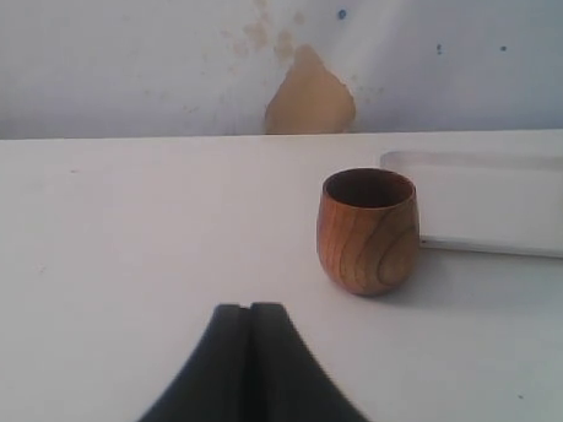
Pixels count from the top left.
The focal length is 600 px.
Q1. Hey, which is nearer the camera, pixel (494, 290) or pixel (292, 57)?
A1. pixel (494, 290)

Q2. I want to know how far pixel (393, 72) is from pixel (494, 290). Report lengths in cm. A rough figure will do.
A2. approx. 31 cm

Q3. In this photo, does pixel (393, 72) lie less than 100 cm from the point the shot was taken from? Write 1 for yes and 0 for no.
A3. 1

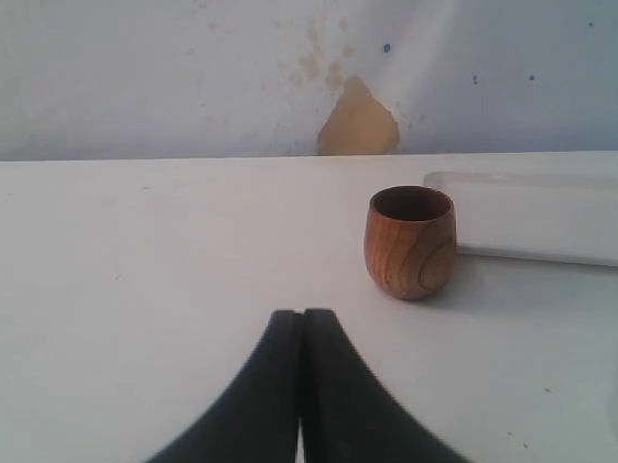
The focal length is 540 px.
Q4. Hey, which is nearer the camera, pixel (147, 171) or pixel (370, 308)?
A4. pixel (370, 308)

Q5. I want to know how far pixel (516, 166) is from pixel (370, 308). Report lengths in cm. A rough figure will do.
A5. approx. 36 cm

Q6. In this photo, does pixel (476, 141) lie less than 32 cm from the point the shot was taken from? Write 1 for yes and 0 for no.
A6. 0

